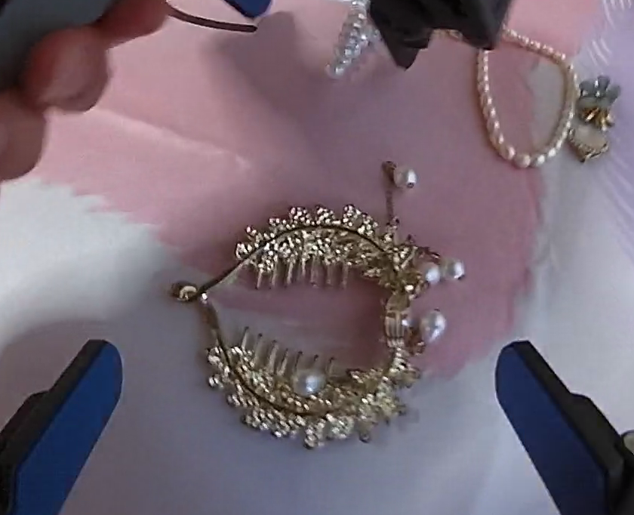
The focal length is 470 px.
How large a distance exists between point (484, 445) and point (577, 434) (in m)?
0.052

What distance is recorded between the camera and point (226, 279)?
5.62 inches

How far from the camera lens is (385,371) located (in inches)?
5.14

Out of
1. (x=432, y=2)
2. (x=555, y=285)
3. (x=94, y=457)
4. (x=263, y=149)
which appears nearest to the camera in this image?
(x=432, y=2)

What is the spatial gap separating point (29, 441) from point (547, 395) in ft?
0.344

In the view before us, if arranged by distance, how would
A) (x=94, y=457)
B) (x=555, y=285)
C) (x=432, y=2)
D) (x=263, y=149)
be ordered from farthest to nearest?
1. (x=263, y=149)
2. (x=555, y=285)
3. (x=94, y=457)
4. (x=432, y=2)

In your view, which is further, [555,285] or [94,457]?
[555,285]

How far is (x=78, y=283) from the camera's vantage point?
0.143 metres

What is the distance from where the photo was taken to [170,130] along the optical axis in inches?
6.61

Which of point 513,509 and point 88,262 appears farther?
point 88,262

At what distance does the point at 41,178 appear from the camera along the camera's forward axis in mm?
159

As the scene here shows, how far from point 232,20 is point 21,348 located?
0.168 metres

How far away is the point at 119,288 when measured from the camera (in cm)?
14.2

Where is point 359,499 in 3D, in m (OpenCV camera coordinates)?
(0.012, 0.069, 0.118)

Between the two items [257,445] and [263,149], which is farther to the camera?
[263,149]

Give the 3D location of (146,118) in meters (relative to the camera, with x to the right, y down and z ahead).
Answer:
(-0.069, -0.055, 0.171)

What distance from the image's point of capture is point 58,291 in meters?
0.141

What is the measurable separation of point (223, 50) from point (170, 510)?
180mm

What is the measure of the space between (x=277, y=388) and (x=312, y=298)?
3.0cm

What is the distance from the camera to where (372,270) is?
0.143 meters

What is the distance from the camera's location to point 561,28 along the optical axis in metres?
0.198

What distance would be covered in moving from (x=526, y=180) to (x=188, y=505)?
0.518ft

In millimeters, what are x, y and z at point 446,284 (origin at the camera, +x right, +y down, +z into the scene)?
(41, 9, 143)
